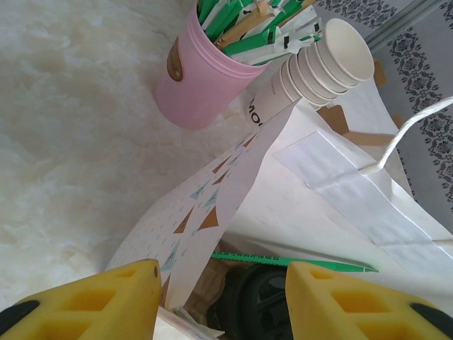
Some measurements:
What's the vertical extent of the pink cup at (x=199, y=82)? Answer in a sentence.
The pink cup at (x=199, y=82) stands 14.9 cm high.

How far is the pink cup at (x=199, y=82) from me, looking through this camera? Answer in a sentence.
Measured from the camera, the pink cup at (x=199, y=82) is 32.7 cm away.

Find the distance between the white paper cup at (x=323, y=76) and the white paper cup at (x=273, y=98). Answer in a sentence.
The distance from the white paper cup at (x=323, y=76) to the white paper cup at (x=273, y=98) is 8.7 cm.

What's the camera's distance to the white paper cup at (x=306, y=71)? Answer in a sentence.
From where the picture was taken, the white paper cup at (x=306, y=71) is about 34.9 cm away.

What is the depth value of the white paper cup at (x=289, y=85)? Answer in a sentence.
The distance from the camera to the white paper cup at (x=289, y=85) comes out to 37.8 cm.

